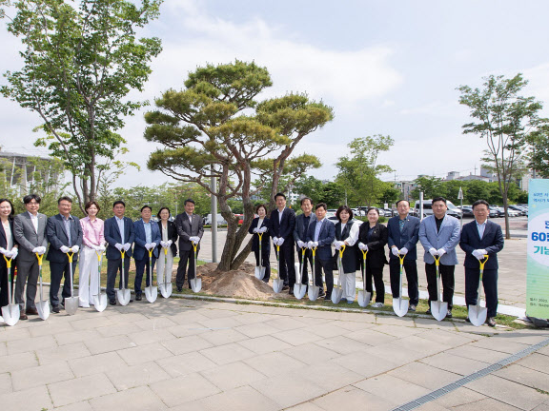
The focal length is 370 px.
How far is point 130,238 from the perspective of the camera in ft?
18.3

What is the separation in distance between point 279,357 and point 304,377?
18.4 inches

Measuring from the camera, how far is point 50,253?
5.04 meters

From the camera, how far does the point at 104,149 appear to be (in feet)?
25.7

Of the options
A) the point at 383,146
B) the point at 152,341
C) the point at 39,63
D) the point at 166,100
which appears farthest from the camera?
the point at 383,146

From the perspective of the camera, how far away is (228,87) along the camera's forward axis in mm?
7192

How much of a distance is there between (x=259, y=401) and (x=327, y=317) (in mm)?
2283

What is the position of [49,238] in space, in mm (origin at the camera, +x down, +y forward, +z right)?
(445, 4969, -3055)

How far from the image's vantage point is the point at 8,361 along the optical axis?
10.9ft

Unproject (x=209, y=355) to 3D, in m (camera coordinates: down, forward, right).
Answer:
(1.41, 3.50, -0.62)

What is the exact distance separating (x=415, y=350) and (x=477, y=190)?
54.0m

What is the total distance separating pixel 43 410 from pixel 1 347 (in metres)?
1.65

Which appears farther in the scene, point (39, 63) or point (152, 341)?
point (39, 63)

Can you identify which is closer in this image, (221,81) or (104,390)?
(104,390)

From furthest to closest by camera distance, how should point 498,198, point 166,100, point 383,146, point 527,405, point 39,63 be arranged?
point 498,198 → point 383,146 → point 39,63 → point 166,100 → point 527,405

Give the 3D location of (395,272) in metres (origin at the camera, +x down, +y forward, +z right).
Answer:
(0.95, 5.34, 1.71)

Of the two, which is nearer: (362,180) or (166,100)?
(166,100)

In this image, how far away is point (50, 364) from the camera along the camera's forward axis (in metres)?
3.25

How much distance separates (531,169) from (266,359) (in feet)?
61.9

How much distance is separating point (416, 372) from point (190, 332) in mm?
2354

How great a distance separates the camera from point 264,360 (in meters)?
3.41

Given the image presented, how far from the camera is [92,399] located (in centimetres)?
266

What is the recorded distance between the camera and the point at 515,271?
870 centimetres
